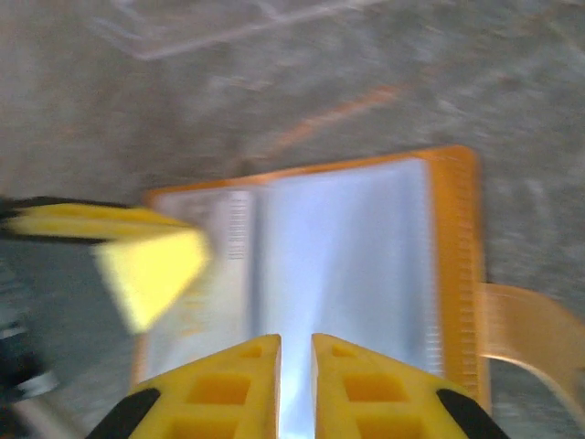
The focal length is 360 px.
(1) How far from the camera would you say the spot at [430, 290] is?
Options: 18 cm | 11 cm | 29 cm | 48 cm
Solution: 11 cm
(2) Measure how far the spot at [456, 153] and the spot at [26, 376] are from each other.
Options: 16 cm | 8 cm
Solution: 16 cm
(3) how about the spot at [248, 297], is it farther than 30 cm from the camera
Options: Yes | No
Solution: No
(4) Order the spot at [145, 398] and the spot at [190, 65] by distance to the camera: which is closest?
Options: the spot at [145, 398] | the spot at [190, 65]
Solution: the spot at [145, 398]
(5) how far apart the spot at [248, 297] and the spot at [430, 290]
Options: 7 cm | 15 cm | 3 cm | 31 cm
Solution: 7 cm
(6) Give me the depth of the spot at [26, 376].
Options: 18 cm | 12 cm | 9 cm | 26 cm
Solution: 12 cm
